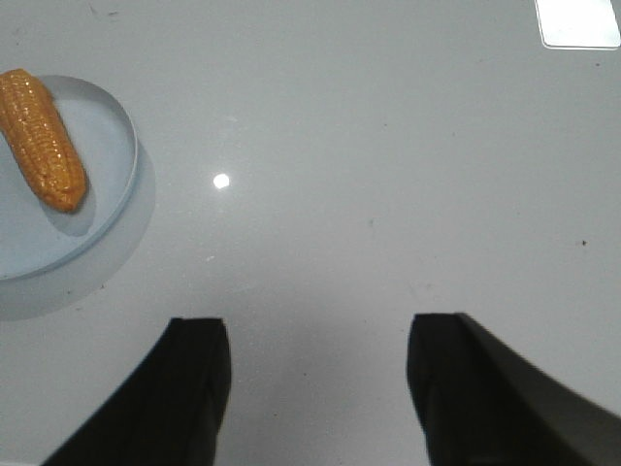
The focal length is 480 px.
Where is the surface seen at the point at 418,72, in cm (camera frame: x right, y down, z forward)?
(9.8, -13.1, 42.1)

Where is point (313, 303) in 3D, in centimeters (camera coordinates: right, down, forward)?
(0.5, 5.7, 33.5)

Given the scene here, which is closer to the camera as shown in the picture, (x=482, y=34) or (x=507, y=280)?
(x=507, y=280)

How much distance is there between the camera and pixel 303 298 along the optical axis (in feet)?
1.105

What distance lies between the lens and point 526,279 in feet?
1.103

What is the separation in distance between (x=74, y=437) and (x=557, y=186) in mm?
374

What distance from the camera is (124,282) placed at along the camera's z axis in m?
0.346

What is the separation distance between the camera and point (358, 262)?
34.7 centimetres

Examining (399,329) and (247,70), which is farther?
(247,70)

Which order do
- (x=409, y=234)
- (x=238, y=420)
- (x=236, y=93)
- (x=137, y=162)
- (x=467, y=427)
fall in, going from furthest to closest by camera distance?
(x=236, y=93) > (x=137, y=162) > (x=409, y=234) > (x=238, y=420) > (x=467, y=427)

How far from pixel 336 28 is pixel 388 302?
10.38 inches

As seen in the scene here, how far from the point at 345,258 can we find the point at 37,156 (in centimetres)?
23.6

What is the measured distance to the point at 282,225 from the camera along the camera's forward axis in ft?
1.184

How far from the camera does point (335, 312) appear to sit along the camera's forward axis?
13.08 inches

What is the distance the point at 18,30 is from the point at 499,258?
47.9 centimetres

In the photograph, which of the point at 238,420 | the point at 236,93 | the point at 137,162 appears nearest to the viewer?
the point at 238,420

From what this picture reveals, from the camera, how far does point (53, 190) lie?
34.6cm

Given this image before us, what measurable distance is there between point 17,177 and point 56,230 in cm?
6.4

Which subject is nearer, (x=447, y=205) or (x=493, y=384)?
(x=493, y=384)

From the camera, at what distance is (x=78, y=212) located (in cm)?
37.1

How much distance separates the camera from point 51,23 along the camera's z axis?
46.4 cm

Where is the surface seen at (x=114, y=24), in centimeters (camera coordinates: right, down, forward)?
(-18.5, -18.8, 46.0)

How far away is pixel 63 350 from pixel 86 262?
2.50 inches
